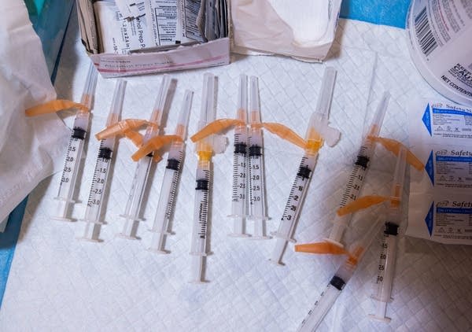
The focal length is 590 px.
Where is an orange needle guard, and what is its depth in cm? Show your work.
Position in the image: (54, 107)
Endpoints: (24, 111), (87, 107)
Size in the image = sqrt((87 - 24)^2 + (111 - 107)^2) = 63 px
Actual size ≈ 4.5 cm
Depth = focal length * actual size / size in the image = 590 * 4.5 / 63 = 42.1 cm
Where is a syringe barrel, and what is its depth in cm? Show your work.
Position in the image: (352, 190)
Endpoints: (333, 242), (369, 139)
Size in the image = sqrt((369 - 333)^2 + (242 - 139)^2) = 109 px
Actual size ≈ 8.0 cm
Depth = focal length * actual size / size in the image = 590 * 8.0 / 109 = 43.3 cm
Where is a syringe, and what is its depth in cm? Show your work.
Position in the image: (203, 181)
Endpoints: (197, 282), (209, 74)
Size in the image = sqrt((209 - 197)^2 + (282 - 74)^2) = 208 px
Actual size ≈ 15.1 cm
Depth = focal length * actual size / size in the image = 590 * 15.1 / 208 = 42.8 cm
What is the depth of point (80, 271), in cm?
42.6
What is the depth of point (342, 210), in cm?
42.2
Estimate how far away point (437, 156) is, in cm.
43.9
